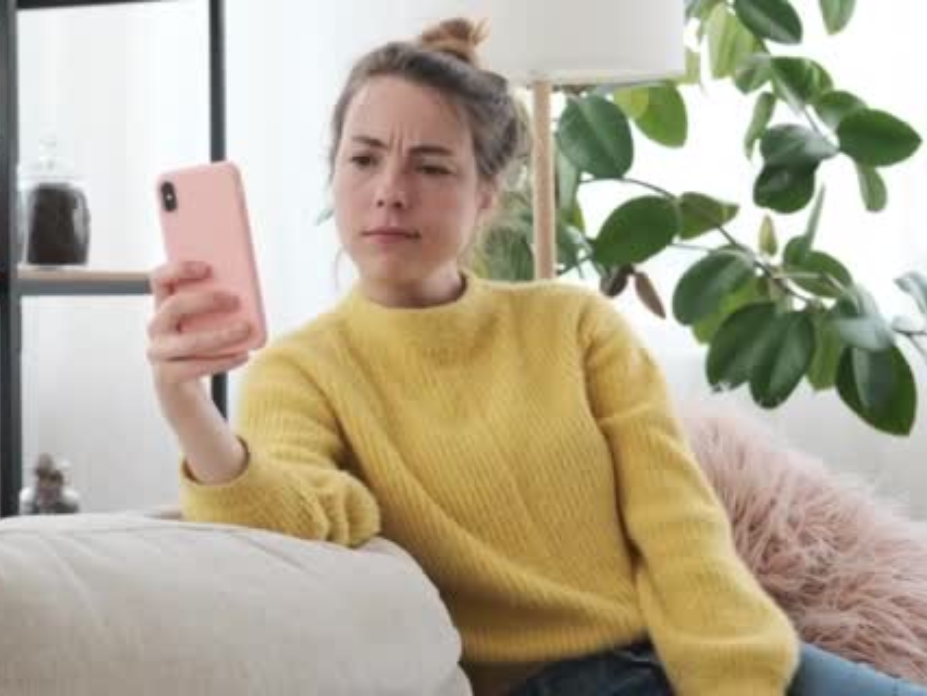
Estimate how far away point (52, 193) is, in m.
2.404
